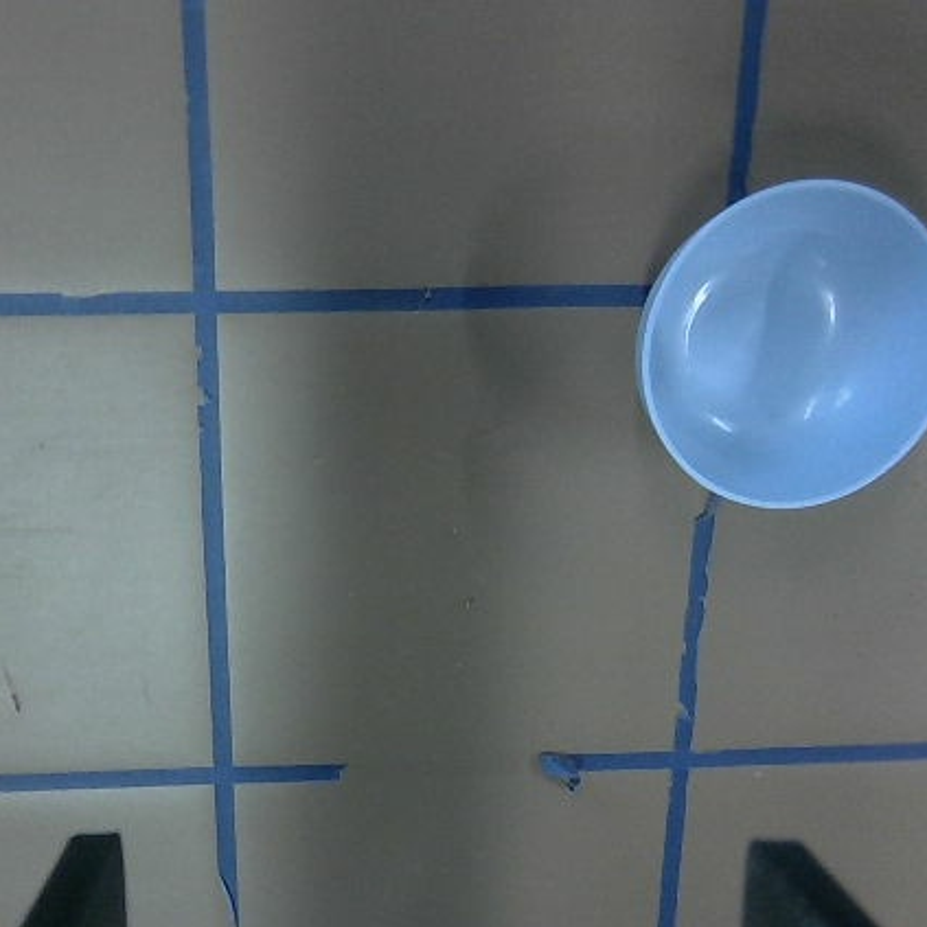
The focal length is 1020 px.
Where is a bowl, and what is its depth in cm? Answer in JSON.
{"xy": [803, 323], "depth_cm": 46.0}
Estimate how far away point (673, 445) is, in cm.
42.9
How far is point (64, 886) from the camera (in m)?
0.130
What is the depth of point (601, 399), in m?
0.480
